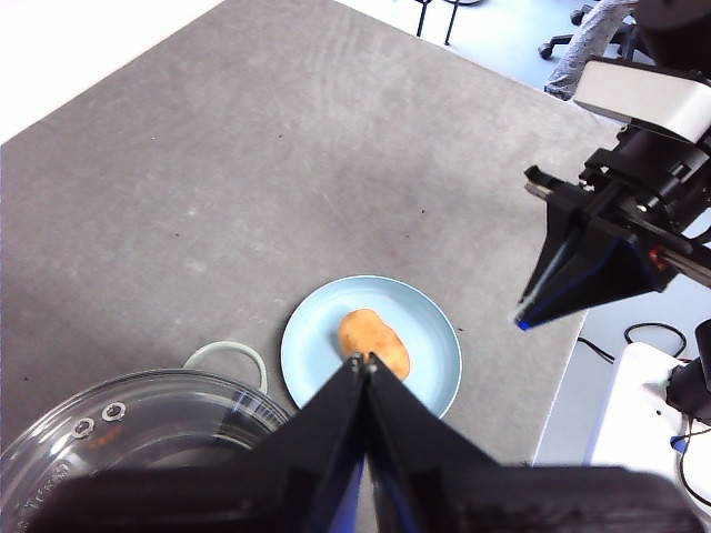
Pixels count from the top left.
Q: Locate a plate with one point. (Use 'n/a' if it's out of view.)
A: 428,345
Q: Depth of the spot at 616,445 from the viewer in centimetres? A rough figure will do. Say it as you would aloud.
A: sixty-two centimetres
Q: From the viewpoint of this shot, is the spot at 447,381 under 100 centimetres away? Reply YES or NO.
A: YES
